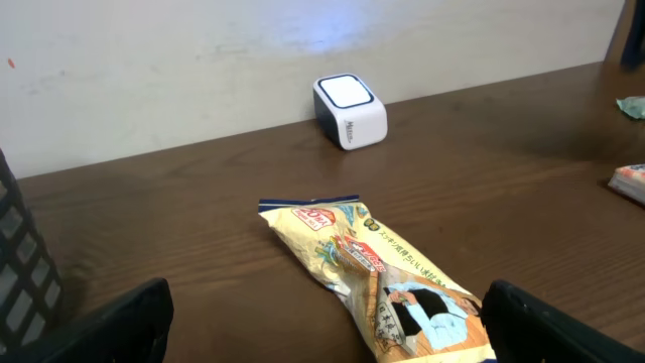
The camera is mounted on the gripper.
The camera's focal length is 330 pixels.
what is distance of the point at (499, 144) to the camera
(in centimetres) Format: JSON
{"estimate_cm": 51.4}

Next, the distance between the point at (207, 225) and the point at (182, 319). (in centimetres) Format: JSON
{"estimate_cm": 12.5}

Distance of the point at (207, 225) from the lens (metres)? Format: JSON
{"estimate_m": 0.384}

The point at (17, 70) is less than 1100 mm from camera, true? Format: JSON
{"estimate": true}

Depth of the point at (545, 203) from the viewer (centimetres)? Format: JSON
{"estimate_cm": 38.5}

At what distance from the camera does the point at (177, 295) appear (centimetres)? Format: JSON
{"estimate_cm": 30.0}

